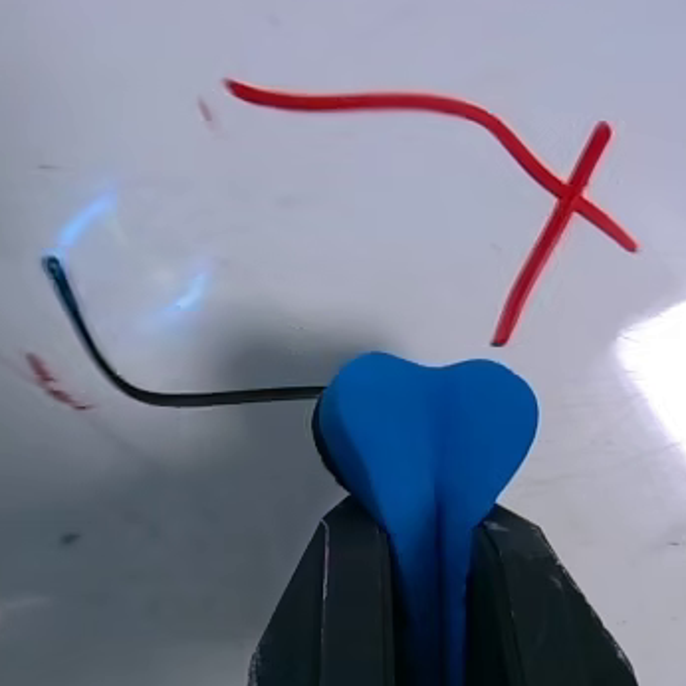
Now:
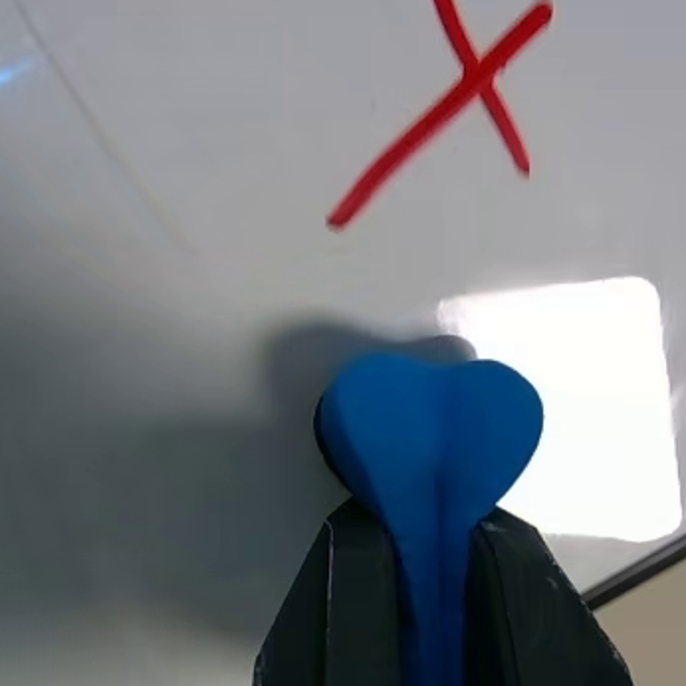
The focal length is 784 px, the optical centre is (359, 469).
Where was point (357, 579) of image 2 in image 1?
on the gripper
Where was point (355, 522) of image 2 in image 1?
on the gripper
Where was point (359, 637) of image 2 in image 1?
on the gripper
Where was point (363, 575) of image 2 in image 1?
on the gripper
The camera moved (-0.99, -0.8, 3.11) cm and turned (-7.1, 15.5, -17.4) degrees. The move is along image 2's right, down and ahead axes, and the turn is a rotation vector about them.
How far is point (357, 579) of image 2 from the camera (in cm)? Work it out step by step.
In image 1: it moves with the camera, so can't triangulate
Estimated depth ≈ 9.4 cm
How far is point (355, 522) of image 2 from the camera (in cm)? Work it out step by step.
In image 1: it moves with the camera, so can't triangulate
Estimated depth ≈ 10.7 cm
